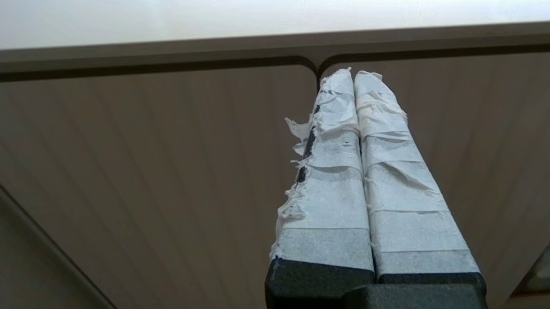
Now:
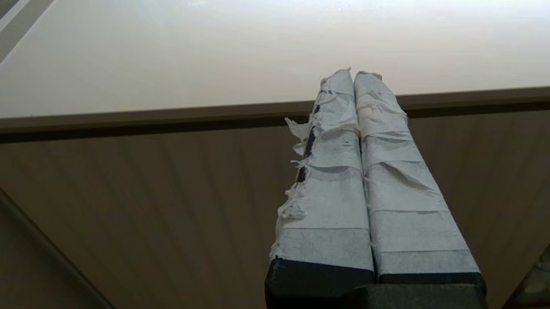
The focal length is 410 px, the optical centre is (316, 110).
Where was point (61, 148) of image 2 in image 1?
[25, 91]
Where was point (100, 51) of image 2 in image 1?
out of view
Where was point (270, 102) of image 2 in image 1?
[261, 34]
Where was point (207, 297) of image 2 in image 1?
[197, 276]
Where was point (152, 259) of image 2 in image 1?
[136, 230]
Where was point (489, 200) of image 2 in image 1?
[504, 163]
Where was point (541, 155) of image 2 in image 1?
out of view
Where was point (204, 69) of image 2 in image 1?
[188, 5]
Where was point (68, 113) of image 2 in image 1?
[30, 47]
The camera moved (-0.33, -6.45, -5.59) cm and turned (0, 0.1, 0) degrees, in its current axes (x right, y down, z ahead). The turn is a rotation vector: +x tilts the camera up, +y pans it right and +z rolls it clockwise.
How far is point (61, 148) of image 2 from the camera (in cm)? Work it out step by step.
Same point in image 1: (25, 91)
Lens distortion: small
With the camera's turn undone = (25, 91) rotated by (0, -0.1, 0) degrees = (24, 91)
Disparity in y = 91 − 148 = -57 px
Pixels from centre = 91 − 110 = -19 px
Depth = (focal length × move down − pixels from centre × move ahead) ÷ disparity = (410 × (-6.45) − (-19) × (-5.59)) ÷ (-57) = (-2644.5 − 106.21) ÷ (-57) = -2750.71 ÷ (-57) = 48.3 cm
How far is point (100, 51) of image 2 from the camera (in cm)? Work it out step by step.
Same point in image 1: out of view, so can't triangulate
Depth by eye ≈ 53.2 cm
